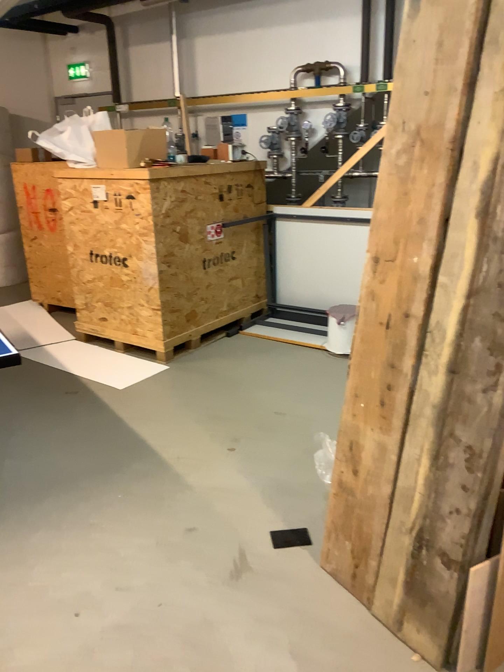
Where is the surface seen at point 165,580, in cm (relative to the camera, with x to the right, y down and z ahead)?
(-31, 92, 205)

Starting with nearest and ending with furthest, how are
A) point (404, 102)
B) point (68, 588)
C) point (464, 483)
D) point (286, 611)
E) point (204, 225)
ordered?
point (464, 483) < point (404, 102) < point (286, 611) < point (68, 588) < point (204, 225)

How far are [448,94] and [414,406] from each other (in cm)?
90

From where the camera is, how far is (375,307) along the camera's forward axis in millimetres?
1818

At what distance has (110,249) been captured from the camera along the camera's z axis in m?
4.15

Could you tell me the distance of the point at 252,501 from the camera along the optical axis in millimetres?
2490

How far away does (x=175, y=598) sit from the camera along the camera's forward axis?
6.43 ft

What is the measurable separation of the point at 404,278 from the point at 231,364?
2446mm

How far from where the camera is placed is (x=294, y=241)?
4898mm

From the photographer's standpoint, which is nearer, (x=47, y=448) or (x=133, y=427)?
(x=47, y=448)

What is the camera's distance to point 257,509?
243cm

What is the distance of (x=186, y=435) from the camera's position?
3078 millimetres

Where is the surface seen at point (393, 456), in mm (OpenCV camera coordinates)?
(454, 407, 1771)

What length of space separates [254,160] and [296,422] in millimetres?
2588

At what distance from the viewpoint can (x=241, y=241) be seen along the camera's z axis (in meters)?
4.73

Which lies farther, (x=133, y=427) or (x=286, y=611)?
(x=133, y=427)

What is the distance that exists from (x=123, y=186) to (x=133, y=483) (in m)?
2.14

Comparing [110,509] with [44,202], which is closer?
[110,509]

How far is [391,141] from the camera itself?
67.8 inches

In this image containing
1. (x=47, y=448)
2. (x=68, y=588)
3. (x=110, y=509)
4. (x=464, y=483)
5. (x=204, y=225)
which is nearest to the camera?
(x=464, y=483)

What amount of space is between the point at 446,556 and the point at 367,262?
0.93 meters

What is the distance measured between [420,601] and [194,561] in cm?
85

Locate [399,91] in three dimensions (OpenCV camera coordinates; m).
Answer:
(0.46, -0.73, 1.72)
